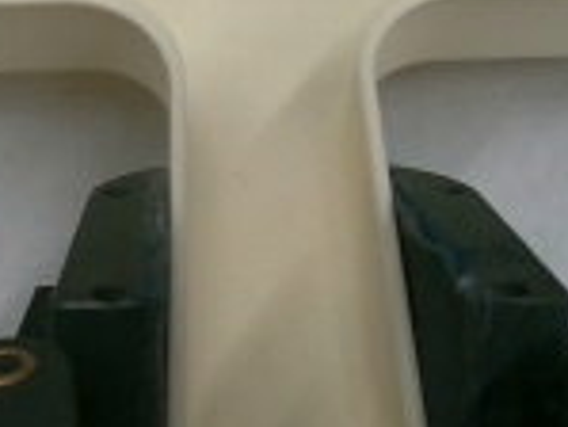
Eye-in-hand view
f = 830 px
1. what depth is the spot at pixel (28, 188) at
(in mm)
133
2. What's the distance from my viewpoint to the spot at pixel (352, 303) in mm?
106
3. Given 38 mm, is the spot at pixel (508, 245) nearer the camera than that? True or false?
false
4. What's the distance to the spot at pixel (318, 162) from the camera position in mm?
115
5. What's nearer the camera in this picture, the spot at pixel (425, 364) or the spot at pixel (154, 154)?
spot at pixel (425, 364)
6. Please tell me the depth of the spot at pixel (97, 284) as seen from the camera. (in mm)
79
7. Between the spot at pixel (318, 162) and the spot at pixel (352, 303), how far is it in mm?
21
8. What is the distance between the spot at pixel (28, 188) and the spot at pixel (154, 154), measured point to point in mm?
21
